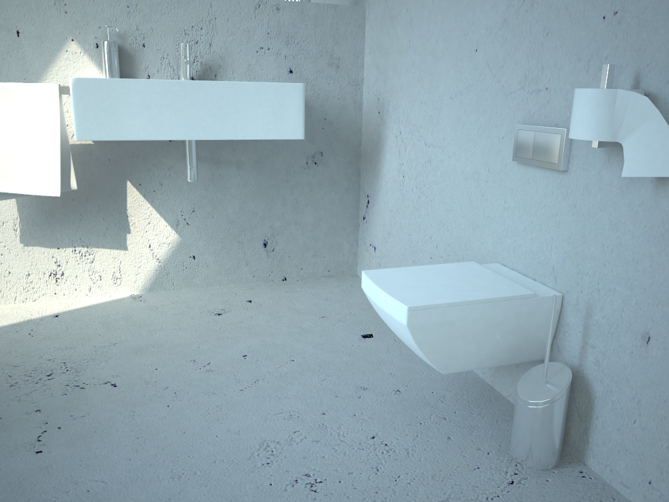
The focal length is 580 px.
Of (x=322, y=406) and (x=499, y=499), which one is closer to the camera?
(x=499, y=499)

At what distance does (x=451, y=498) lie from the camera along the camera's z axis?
50.8 inches

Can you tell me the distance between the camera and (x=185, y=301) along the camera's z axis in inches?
96.3

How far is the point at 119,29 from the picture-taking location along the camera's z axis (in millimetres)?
2242

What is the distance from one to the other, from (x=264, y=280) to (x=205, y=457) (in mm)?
1338

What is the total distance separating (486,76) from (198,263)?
1.48 m

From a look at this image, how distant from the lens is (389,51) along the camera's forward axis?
7.63 feet

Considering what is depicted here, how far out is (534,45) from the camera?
4.91 feet

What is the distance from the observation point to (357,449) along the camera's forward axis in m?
1.46

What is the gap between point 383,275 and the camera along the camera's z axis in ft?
5.03

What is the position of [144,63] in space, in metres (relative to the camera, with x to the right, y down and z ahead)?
(-0.75, -0.74, 2.30)

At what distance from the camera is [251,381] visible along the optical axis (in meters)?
1.79

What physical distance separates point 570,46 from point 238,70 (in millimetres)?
1446

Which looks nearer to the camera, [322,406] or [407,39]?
[322,406]

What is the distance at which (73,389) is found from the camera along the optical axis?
5.62 ft

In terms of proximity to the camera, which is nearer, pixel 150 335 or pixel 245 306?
pixel 150 335

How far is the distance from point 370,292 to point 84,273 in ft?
4.84

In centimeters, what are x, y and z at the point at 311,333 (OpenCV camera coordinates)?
(-8, 31, 215)

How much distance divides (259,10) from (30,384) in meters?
1.65

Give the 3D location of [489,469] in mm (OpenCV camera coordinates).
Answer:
(371, 525, 1392)

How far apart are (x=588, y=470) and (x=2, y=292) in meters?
2.21

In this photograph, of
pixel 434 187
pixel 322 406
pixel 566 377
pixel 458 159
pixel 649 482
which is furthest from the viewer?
pixel 434 187

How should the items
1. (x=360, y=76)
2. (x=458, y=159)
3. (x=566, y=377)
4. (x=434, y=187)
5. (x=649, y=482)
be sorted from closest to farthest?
(x=649, y=482) → (x=566, y=377) → (x=458, y=159) → (x=434, y=187) → (x=360, y=76)
